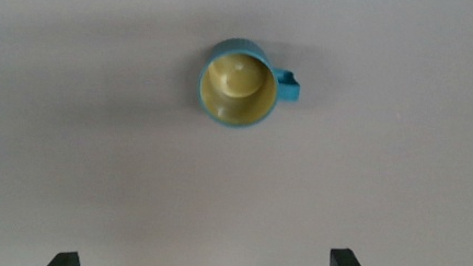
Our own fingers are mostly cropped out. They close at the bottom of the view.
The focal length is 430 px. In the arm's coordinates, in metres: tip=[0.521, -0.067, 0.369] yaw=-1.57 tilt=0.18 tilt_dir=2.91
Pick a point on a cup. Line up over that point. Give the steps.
Cup: pixel (242, 88)
Where the gripper would land: (233, 66)
Error right in the picture ≈ 0.011 m
Error up in the picture ≈ -0.027 m
Picture right, in the arm's axes = (cos(yaw), sin(yaw)) = (cos(-1.57), sin(-1.57)) = (0.001, -1.000)
Picture up, in the arm's axes = (-sin(yaw), cos(yaw)) = (1.000, 0.001)
Move = error right × picture right + error up × picture up = 0.011 × (0.001, -1.000) + (-0.027) × (1.000, 0.001) = (-0.027, -0.011) m
New position = tip + move = (0.521, -0.067) + (-0.027, -0.011) = (0.494, -0.078) m
Length of the move = √((-0.027)² + (-0.011)²) = 0.029 m
Lined up before moving (within 0.02 m)? 0.029 ≥ 0.02, so no
